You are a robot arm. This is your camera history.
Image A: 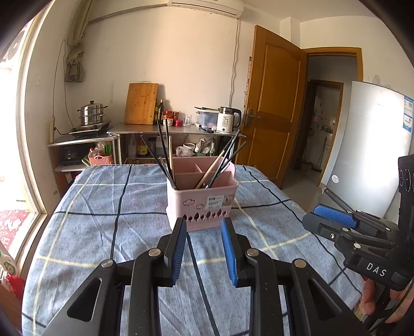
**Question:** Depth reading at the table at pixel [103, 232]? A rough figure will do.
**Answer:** about 0.3 m

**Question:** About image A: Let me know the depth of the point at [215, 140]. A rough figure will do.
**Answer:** about 1.7 m

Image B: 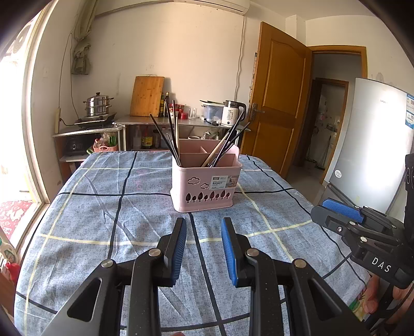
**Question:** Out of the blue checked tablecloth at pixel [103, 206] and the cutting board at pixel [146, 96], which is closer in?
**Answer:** the blue checked tablecloth

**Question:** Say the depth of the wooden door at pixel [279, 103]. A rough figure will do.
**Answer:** about 1.4 m

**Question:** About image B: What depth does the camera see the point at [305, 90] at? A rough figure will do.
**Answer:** about 1.4 m

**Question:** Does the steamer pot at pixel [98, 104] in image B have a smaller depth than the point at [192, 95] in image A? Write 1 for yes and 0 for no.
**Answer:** 1

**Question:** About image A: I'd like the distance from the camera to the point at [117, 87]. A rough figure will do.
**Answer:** about 1.3 m

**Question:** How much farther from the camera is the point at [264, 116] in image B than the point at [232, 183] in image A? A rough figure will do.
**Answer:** 1.1 m

